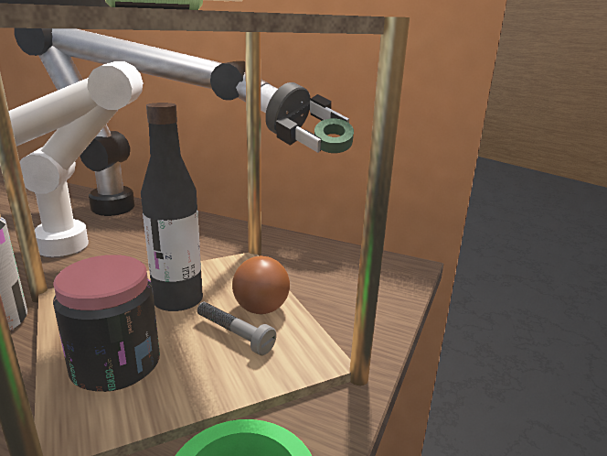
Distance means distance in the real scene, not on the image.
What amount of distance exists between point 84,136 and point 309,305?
0.378 meters

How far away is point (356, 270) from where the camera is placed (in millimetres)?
676

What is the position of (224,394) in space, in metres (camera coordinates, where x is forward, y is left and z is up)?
(0.425, 0.072, -0.152)

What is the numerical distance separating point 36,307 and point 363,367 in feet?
1.312

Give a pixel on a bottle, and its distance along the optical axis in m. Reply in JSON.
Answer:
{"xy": [170, 216], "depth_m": 0.498}

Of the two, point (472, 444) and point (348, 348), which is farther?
point (472, 444)

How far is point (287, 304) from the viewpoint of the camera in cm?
56.7

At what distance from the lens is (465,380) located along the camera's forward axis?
4.551 feet

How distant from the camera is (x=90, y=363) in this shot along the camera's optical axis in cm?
40.2

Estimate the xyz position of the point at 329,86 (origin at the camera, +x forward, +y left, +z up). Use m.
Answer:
(0.840, -0.046, 0.252)

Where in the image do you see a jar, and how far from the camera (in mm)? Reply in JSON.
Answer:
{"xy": [106, 321], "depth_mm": 388}

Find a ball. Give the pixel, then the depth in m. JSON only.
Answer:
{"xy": [260, 285], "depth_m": 0.508}

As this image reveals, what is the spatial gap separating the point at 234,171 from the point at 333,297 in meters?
0.471

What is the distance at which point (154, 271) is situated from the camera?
528mm

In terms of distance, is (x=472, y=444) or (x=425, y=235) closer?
(x=425, y=235)

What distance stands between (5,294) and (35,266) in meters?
0.064

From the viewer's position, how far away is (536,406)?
1.304 m

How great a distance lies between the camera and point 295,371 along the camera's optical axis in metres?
0.458

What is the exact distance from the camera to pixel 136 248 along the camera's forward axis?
71.6 centimetres
